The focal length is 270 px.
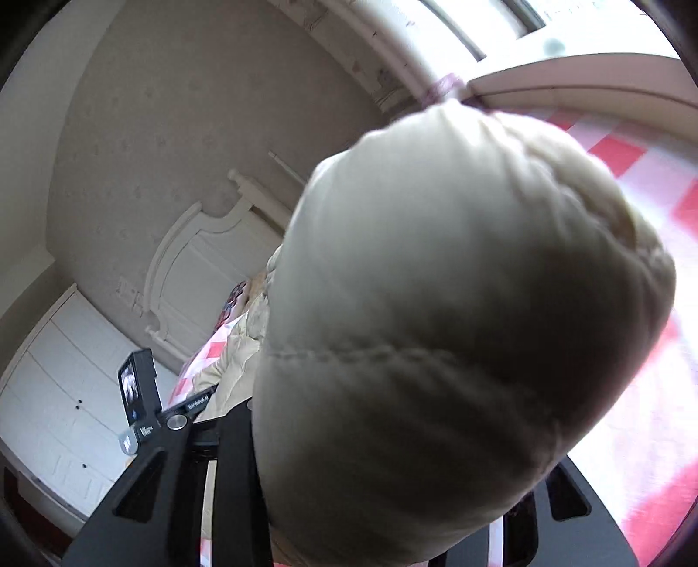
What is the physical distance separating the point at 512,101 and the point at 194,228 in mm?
1397

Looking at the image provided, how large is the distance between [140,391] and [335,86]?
45.58 inches

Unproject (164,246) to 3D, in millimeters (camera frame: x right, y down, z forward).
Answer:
(-1054, -254, 1254)

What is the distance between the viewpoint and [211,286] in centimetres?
140.6

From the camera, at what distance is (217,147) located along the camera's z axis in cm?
100.5

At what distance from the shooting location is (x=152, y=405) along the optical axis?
205 millimetres

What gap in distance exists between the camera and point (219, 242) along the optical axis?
1.245m

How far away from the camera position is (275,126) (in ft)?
3.169

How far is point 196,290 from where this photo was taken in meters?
1.428

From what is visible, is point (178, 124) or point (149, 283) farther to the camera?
point (149, 283)

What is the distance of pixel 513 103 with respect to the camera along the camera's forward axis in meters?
0.288

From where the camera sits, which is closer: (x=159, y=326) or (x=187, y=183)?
(x=187, y=183)

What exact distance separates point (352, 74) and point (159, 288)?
159.6cm

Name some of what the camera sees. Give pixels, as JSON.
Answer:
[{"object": "window", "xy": [501, 26]}, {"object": "white wardrobe", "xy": [57, 384]}]

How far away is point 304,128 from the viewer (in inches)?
38.40

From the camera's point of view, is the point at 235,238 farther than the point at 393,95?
Yes

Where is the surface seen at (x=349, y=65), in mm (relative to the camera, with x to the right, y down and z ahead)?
(-6, -728, 646)

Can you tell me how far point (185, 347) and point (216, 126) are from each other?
154.1cm
